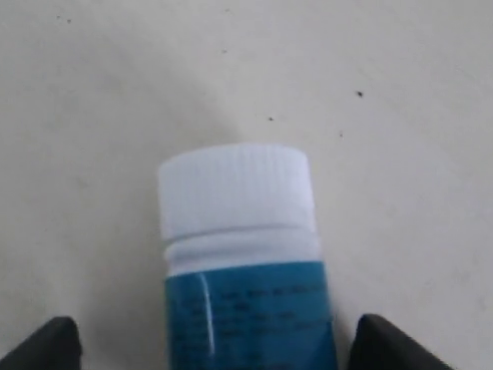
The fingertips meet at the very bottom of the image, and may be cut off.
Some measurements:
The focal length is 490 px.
What two moves in the plane normal to the approach direction would put the TCP in line with the white lid at (226, 188)?
0.2 cm right, 4.1 cm up
